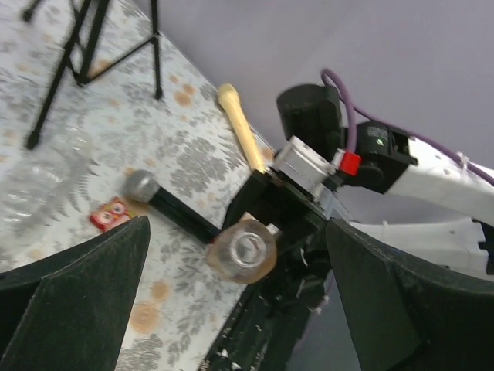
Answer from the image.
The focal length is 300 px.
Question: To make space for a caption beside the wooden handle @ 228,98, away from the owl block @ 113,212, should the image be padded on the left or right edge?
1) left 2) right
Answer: 2

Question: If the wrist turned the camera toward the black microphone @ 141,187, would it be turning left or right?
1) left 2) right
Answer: 1

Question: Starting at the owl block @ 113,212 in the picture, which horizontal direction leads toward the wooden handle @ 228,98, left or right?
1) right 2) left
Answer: 1

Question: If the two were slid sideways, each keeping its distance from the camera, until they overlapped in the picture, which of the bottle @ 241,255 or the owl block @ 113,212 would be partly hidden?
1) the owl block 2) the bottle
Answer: 1

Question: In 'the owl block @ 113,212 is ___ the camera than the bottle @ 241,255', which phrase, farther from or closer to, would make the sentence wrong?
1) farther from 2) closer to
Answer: 2

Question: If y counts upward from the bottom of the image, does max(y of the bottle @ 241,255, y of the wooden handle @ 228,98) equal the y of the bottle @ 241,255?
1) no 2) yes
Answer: 1

